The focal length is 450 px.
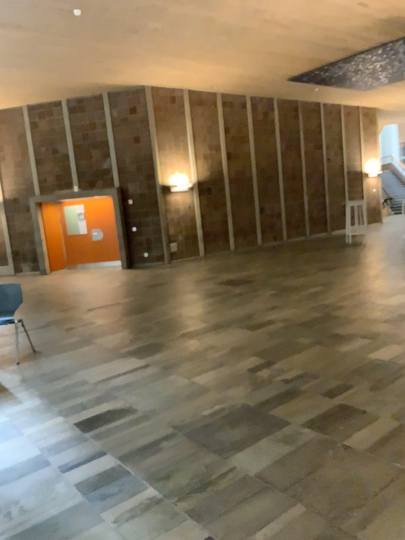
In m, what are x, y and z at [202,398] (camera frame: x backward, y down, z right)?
(-3.49, 1.01, -0.01)

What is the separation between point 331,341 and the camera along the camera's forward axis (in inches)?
178

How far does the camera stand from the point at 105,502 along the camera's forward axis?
235cm

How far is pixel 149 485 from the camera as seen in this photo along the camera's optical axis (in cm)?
245

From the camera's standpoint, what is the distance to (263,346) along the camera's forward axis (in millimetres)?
4594

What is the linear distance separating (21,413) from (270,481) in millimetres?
2111

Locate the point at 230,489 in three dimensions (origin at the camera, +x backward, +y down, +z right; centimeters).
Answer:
(-236, 115, 14)

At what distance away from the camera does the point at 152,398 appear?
3.57 meters

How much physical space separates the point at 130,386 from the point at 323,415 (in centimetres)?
164

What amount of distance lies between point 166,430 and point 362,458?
1249 mm

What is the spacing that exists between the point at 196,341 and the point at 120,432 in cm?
194

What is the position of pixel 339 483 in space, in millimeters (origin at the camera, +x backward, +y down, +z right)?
(-2326, 1104, 701)

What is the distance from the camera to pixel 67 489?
8.15 ft

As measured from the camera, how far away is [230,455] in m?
2.67

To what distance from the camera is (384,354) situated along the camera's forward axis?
402cm

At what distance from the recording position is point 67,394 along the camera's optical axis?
3811mm
